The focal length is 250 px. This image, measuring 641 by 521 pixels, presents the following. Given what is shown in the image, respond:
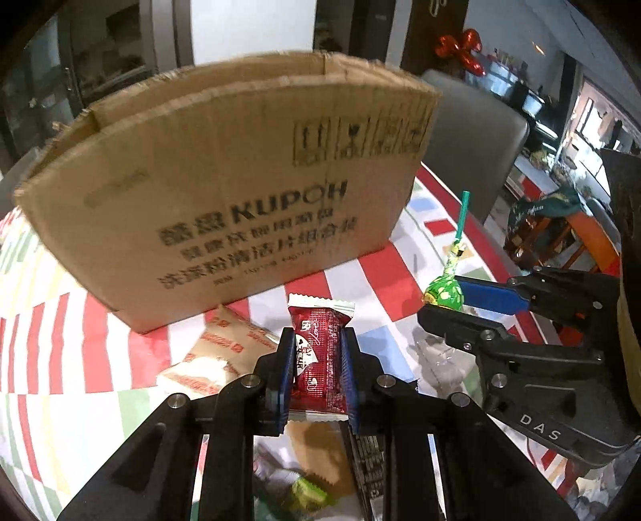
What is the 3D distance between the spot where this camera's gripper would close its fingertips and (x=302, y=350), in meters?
0.02

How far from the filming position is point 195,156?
0.08 m

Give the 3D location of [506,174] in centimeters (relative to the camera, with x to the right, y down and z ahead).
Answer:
(46.4, -24.2, 43.6)

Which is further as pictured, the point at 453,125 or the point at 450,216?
the point at 453,125

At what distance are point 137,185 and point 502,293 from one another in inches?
7.57

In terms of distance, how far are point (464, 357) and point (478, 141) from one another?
593 mm

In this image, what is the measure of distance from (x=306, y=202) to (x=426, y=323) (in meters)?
0.10

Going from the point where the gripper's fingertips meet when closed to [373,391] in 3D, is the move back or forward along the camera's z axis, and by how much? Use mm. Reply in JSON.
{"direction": "back", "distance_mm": 55}

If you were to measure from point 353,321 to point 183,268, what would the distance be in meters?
0.13

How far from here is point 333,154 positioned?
109mm

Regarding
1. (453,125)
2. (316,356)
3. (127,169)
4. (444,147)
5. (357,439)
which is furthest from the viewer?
(444,147)

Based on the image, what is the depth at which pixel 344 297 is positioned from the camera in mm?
197

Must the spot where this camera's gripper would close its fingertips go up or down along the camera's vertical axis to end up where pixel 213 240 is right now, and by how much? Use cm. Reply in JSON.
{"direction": "up", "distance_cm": 5.2}

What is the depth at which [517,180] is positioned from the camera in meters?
1.29

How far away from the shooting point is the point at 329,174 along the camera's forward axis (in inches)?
4.71

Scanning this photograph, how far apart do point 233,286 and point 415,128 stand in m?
0.15

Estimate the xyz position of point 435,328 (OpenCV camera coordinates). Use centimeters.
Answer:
(6.8, 3.2, 12.8)

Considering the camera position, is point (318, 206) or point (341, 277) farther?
point (341, 277)

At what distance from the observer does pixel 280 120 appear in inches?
3.29

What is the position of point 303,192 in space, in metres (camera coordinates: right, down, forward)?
(-0.007, -0.041, 0.122)

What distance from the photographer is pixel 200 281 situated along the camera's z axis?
0.14 m

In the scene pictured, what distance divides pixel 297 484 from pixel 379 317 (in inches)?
5.46

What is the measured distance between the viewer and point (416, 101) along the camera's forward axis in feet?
0.32

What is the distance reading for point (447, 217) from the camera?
263 mm

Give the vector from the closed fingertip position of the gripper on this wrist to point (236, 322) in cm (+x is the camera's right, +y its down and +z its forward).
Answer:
(-5.4, -0.1, 2.6)

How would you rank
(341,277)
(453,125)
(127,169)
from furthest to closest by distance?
(453,125) → (341,277) → (127,169)
